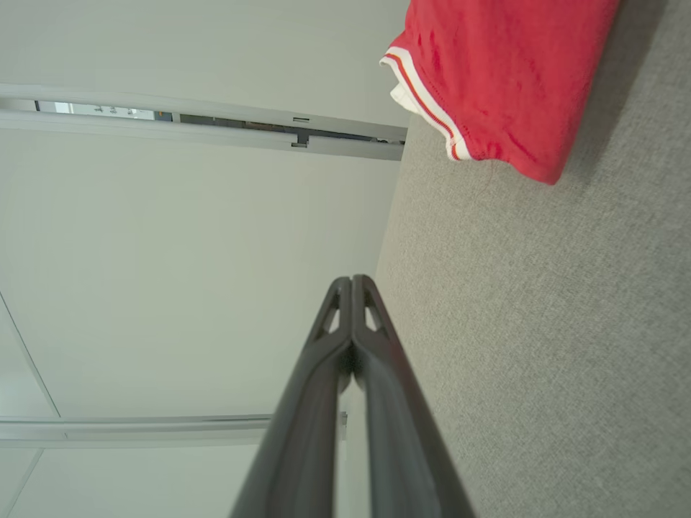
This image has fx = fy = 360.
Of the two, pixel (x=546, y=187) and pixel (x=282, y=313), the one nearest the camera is pixel (x=546, y=187).
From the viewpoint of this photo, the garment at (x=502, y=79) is 17 centimeters away.
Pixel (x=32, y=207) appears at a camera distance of 81 centimeters.
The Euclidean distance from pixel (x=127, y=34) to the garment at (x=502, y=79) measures 76 centimeters.
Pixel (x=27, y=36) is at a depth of 62 centimeters.
